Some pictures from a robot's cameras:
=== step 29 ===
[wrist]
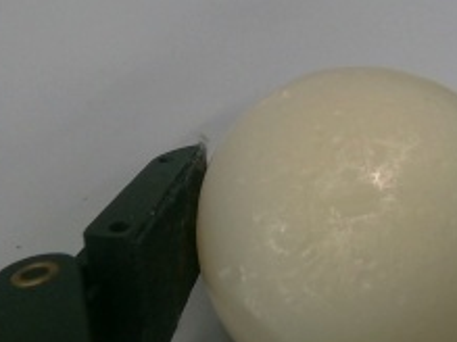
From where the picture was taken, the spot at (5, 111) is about 14.1 centimetres away.
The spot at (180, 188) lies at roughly 8.3 centimetres from the camera.
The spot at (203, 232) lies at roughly 8.2 centimetres from the camera.
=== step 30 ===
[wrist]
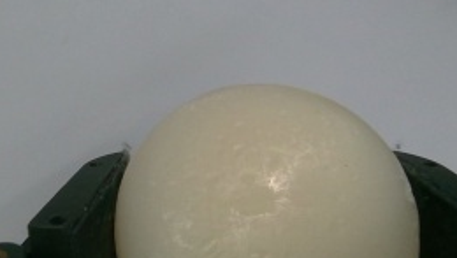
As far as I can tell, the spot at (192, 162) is 7.7 centimetres from the camera.
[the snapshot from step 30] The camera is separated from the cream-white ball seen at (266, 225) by 6.9 centimetres.
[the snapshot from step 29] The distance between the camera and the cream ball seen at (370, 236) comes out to 6.8 centimetres.
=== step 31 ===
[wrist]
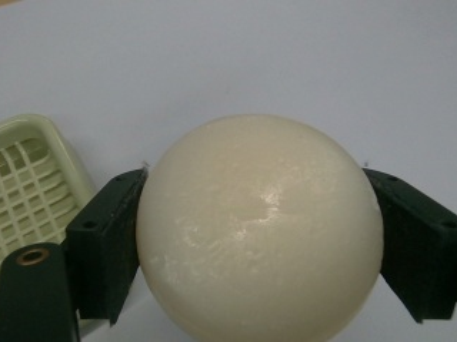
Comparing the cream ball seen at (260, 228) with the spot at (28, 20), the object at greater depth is the spot at (28, 20).
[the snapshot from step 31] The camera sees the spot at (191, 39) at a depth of 27.1 centimetres.
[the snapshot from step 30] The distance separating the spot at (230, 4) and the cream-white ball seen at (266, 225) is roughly 19.2 centimetres.
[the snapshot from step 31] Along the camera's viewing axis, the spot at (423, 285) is 7.2 centimetres out.
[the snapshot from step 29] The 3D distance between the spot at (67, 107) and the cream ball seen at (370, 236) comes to 10.2 centimetres.
